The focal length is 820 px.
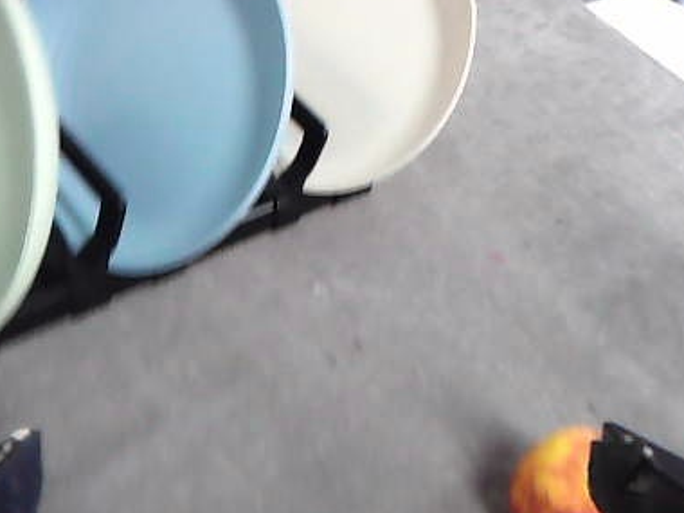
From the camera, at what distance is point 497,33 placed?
0.858m

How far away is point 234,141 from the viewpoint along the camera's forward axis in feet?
1.455

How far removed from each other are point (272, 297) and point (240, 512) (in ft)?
0.490

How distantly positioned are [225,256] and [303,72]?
145mm

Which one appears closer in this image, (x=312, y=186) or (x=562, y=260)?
(x=312, y=186)

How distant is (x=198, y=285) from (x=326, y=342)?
87 millimetres

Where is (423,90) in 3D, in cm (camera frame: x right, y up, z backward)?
(5.4, 11.0, -54.8)

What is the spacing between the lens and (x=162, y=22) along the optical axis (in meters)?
0.468

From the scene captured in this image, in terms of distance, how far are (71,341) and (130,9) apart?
0.193 m

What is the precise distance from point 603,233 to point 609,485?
58.2 cm

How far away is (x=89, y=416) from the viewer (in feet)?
1.391

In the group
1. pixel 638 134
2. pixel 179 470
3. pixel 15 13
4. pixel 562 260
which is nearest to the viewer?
pixel 15 13

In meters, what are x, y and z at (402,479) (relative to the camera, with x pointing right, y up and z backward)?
(0.034, -0.126, -0.456)

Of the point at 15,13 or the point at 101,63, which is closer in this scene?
the point at 15,13

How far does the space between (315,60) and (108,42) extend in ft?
0.506

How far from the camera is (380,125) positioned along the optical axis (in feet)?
1.829

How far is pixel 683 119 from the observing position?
86.2 cm

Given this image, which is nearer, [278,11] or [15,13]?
[15,13]

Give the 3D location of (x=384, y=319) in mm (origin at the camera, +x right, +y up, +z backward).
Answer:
(28, -42, -536)

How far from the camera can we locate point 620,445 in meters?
0.125

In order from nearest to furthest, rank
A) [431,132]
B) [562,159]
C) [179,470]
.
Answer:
[179,470], [431,132], [562,159]

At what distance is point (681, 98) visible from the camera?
893mm

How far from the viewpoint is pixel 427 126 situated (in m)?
0.534
